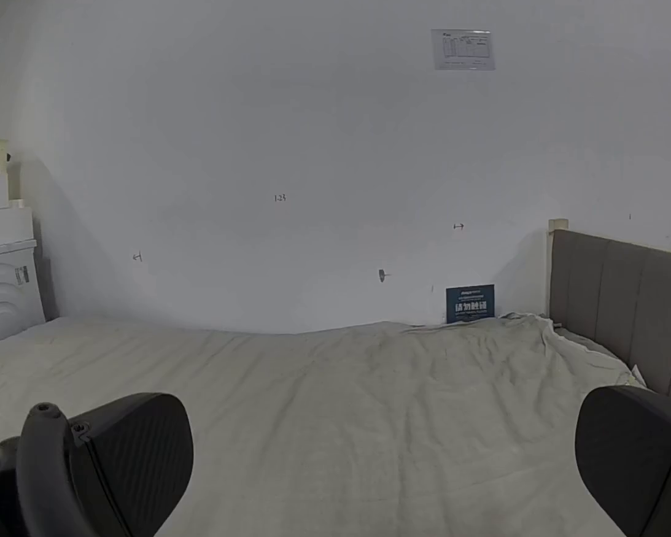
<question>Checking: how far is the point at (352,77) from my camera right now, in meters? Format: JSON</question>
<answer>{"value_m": 1.069}</answer>
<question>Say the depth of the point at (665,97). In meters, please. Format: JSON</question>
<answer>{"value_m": 0.882}</answer>
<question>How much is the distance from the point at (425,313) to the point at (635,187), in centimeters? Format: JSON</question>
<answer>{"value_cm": 98.6}</answer>
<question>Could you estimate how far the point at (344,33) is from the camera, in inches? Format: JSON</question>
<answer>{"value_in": 40.9}</answer>
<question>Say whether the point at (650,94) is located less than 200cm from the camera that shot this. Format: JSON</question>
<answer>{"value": true}</answer>
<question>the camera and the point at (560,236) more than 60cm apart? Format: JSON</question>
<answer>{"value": true}</answer>
